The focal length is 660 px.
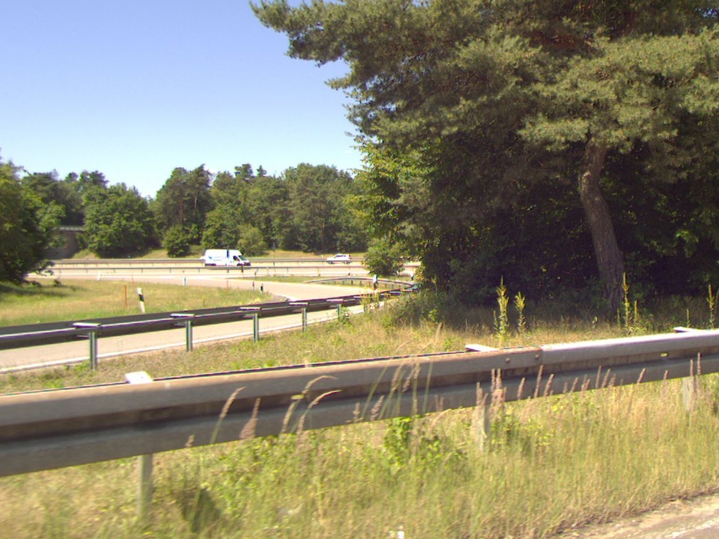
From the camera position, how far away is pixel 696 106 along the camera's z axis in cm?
795

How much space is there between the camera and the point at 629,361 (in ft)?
14.0

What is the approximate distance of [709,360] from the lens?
14.8 ft

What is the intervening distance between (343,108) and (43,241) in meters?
45.7

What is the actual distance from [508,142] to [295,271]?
59.8 m

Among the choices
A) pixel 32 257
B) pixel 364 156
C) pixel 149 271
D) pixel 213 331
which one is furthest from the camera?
pixel 149 271

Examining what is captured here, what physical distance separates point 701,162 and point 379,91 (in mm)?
6646

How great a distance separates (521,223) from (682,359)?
9979mm

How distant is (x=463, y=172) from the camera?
1272cm

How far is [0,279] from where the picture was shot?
46.0 meters

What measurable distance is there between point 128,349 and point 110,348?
554 millimetres

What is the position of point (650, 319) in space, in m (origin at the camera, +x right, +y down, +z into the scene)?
(4.75, 0.78, 10.33)

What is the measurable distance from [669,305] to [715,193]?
2.66 m

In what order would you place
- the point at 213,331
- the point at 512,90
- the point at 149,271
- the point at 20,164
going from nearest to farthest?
1. the point at 512,90
2. the point at 213,331
3. the point at 20,164
4. the point at 149,271

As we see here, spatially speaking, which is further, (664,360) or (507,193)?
(507,193)

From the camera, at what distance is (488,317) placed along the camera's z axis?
37.7ft

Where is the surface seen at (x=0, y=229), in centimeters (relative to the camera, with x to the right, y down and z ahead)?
(-2210, -247, 4330)

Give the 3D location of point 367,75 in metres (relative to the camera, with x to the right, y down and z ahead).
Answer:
(0.17, -3.50, 12.16)

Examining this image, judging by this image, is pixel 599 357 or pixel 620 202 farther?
pixel 620 202

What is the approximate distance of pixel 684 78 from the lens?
8.74m

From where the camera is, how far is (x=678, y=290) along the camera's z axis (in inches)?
538

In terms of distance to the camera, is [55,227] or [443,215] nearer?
[443,215]

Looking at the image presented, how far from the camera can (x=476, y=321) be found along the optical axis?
11.6 metres
